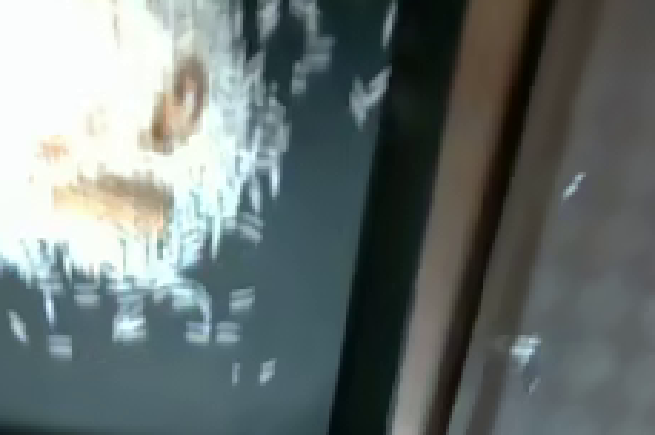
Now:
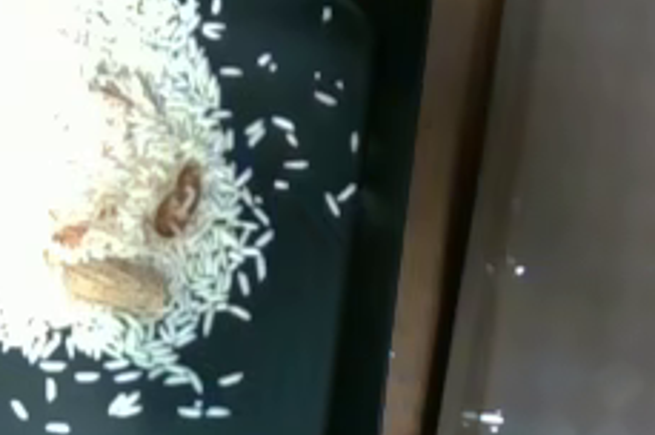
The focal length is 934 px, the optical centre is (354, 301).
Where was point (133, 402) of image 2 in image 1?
[137, 326]
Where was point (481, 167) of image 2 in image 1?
[539, 64]
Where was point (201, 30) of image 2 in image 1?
out of view
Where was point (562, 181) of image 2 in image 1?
[635, 80]
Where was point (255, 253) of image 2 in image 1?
[269, 163]
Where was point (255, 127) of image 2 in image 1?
[269, 8]
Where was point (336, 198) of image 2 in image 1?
[363, 100]
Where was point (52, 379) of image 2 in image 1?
[51, 300]
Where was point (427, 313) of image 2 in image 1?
[462, 232]
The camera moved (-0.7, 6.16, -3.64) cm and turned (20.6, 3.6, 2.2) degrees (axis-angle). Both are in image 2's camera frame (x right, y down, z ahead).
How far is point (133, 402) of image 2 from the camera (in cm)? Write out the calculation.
Same point in image 1: (137, 326)
Lens distortion: small
With the camera's turn undone = (137, 326) rotated by (-20.6, -3.6, -2.2) degrees = (61, 695)
Disparity in y = 695 - 402 = 293 px
Pixels from centre = 695 - 301 = 394 px
Depth = (focal length * move down - pixels from centre * move ahead) / disparity = (934 * 6.16 - 394 * (-3.64)) / 293 = (5753.44 - (-1434.16)) / 293 = 7187.6 / 293 = 24.5 cm
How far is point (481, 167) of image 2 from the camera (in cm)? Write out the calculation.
Same point in image 1: (539, 64)
Lens distortion: small
With the camera's turn undone = (539, 64) rotated by (-20.6, -3.6, -2.2) degrees = (472, 400)
Disparity in y = 400 - 167 = 233 px
Pixels from centre = 400 - 301 = 99 px
Depth = (focal length * move down - pixels from centre * move ahead) / disparity = (934 * 6.16 - 99 * (-3.64)) / 233 = (5753.44 - (-360.36)) / 233 = 6113.8 / 233 = 26.2 cm
